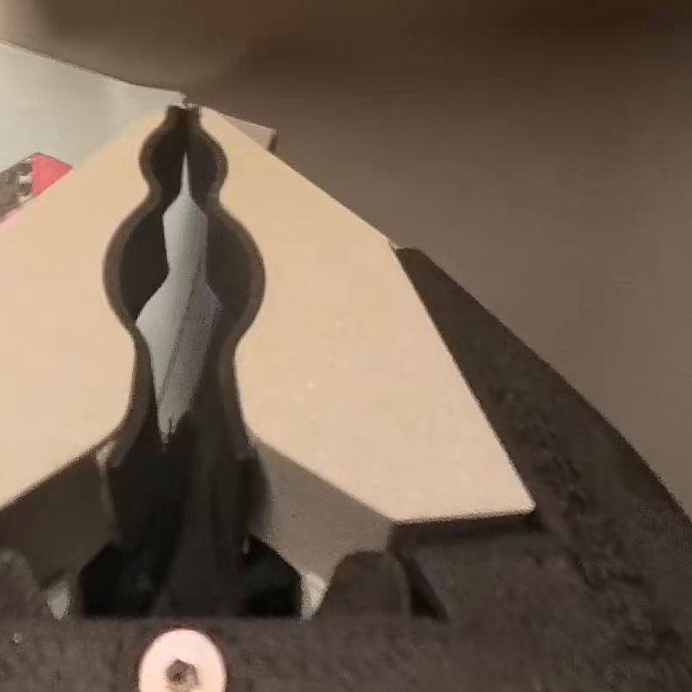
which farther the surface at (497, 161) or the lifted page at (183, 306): surface at (497, 161)
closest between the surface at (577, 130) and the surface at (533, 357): surface at (533, 357)
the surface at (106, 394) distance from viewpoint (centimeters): 7.5
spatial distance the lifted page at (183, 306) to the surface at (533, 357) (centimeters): 9.3
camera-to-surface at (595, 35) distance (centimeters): 19.7
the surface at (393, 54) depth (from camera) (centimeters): 18.1
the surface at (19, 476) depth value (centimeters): 6.7
